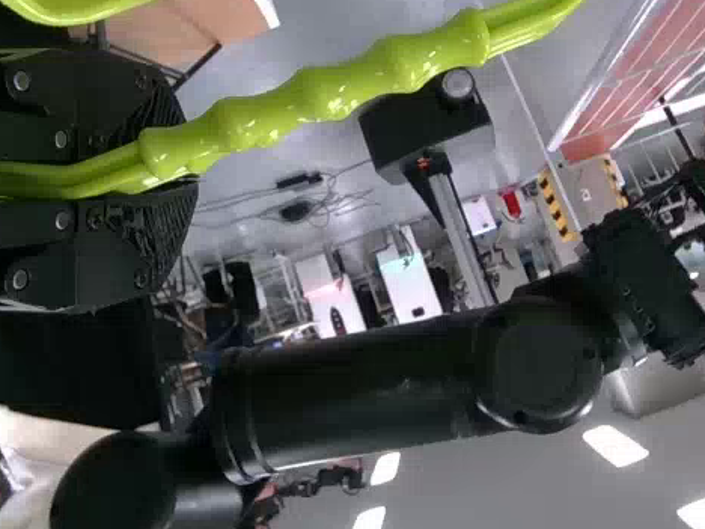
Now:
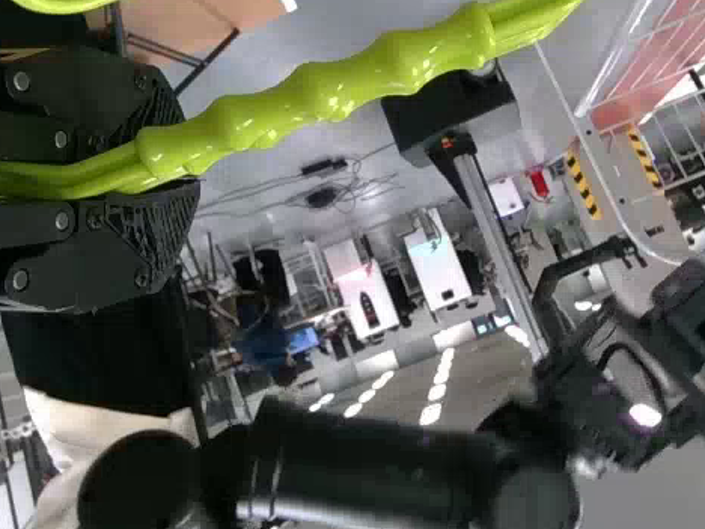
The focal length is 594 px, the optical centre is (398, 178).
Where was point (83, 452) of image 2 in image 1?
[47, 468]
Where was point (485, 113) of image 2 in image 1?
[462, 134]
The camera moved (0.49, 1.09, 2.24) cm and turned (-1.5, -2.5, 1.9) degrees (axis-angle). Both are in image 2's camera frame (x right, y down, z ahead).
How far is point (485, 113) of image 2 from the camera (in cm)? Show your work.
Match in image 1: (462, 134)
Lens distortion: small
Corrected for the turn = (462, 134) rotated by (1.5, 2.5, -1.9) degrees = (487, 115)
Shift in x = 487 - 485 = 2 px, too small to triangulate
Depth by eye ≈ 250.9 cm
